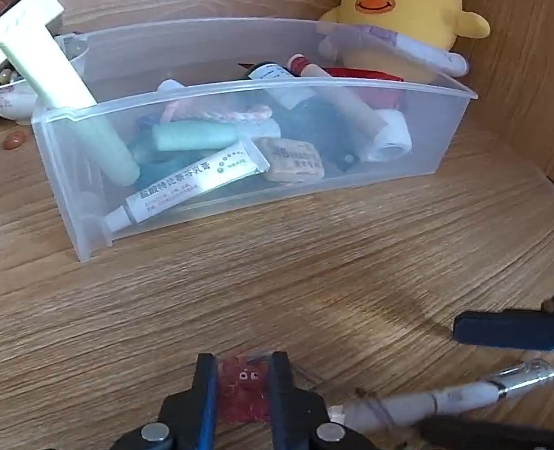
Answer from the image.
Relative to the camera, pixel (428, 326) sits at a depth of 15 cm.
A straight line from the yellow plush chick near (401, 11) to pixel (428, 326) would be 31 cm long.
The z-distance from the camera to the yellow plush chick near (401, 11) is 30 cm.
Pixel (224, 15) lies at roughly 36 cm from the camera.
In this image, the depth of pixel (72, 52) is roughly 21 cm.
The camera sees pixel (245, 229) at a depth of 18 cm.
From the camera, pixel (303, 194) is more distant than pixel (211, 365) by 11 cm.
